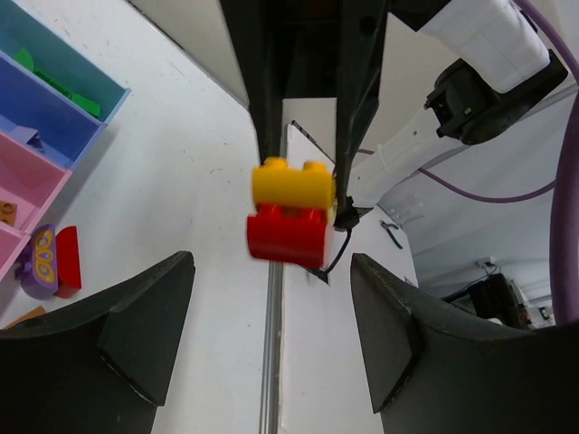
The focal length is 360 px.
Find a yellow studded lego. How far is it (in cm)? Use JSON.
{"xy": [282, 185], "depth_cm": 14.0}
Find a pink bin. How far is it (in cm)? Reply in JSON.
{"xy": [31, 181], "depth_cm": 32.5}
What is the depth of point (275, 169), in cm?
14.0
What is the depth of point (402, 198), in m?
1.16
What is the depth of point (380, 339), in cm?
10.2
